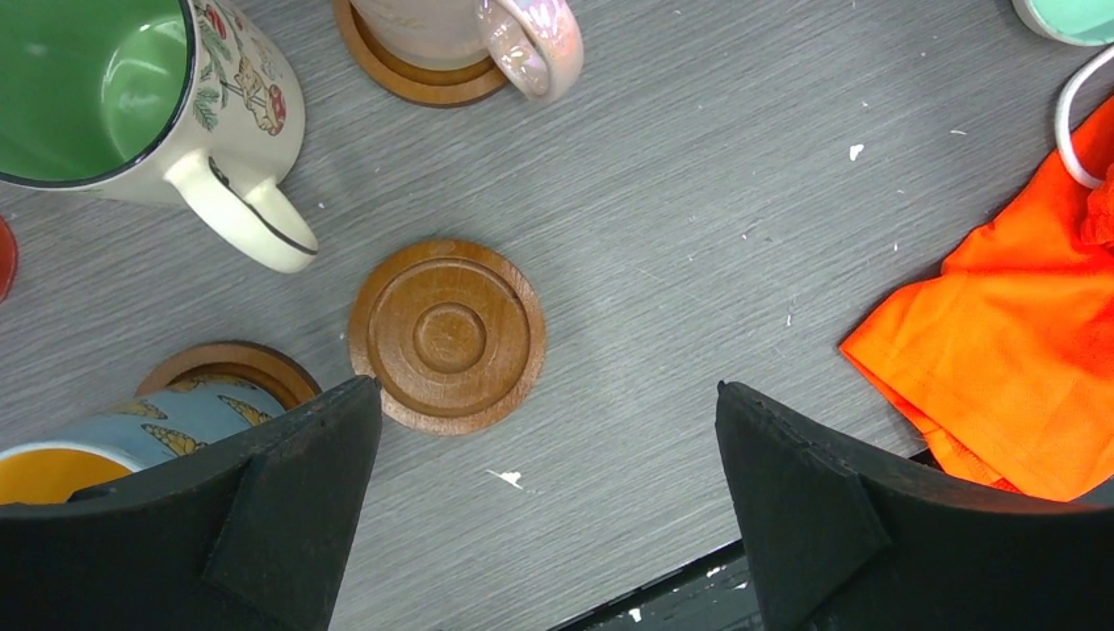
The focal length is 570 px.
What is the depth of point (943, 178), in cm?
33.8
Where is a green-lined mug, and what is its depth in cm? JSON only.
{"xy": [153, 104], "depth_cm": 28.6}
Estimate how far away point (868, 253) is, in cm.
33.9
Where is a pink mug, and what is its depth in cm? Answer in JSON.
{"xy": [439, 33], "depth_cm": 24.4}
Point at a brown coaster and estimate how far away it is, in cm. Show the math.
Pixel: (447, 325)
Edge pixels: (390, 256), (506, 415)
Size in the image = √((506 − 390)² + (415 − 256)²) = 197 px
Actual size ≈ 10.9 cm
Depth = focal length × actual size ÷ size in the image = 570 × 10.9 ÷ 197 = 31.5 cm
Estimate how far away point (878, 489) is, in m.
0.07
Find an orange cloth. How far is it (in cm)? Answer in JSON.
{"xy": [984, 347], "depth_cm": 32.9}
